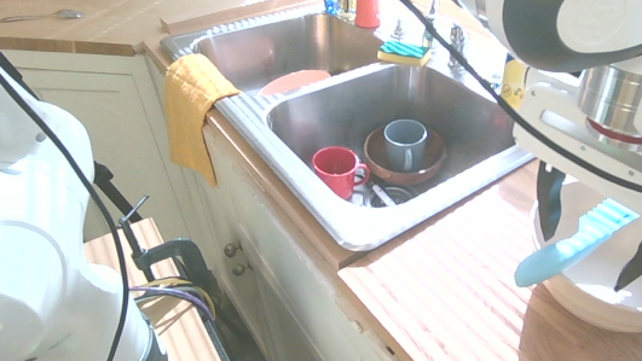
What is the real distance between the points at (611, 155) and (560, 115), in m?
0.055
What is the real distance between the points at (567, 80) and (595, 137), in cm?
5.5
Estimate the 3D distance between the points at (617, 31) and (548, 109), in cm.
15.7
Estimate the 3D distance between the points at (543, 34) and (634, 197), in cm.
18.8
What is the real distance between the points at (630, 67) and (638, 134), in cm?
5.9
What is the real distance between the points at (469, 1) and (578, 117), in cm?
14.7
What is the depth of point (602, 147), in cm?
38.9
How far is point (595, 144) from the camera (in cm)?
39.4
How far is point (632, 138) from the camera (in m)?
0.355
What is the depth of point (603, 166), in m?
0.394
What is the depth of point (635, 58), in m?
0.316
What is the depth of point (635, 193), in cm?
37.8
